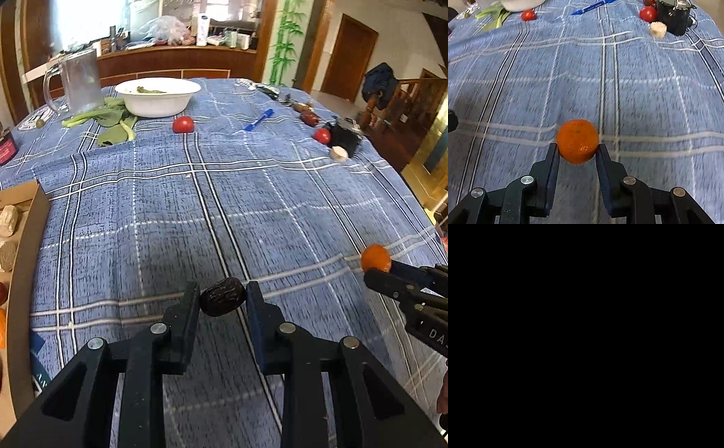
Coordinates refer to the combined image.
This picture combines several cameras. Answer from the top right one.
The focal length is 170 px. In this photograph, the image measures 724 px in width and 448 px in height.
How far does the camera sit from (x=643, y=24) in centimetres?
24.2

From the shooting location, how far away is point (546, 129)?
164 millimetres

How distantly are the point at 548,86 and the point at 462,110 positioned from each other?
13.5 cm

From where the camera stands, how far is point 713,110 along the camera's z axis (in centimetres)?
14.4

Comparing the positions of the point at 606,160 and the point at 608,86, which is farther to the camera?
the point at 608,86

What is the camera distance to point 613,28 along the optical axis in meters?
0.244

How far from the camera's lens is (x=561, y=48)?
232 millimetres

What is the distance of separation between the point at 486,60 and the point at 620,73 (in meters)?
0.225

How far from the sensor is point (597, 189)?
12.9 cm

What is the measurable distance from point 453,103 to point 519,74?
121 millimetres

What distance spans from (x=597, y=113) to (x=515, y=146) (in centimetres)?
9.0

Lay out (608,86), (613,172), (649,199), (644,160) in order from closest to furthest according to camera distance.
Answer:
1. (649,199)
2. (613,172)
3. (644,160)
4. (608,86)

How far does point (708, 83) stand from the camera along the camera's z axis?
17.0cm

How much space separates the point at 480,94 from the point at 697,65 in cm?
31.0

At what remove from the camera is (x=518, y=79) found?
0.209 metres

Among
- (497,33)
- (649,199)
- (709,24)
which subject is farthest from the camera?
(497,33)

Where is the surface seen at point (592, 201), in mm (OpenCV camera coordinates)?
(6, 74, 124)

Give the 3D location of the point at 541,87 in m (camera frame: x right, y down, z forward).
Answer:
(-0.053, -0.030, 0.195)

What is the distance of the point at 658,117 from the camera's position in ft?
0.511

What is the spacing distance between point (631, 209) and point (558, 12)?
1.138 ft

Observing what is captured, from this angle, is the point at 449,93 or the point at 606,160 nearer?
the point at 606,160

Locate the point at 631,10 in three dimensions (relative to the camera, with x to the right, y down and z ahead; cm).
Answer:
(9.2, -19.7, 27.3)

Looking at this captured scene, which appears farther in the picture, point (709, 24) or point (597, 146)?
point (709, 24)
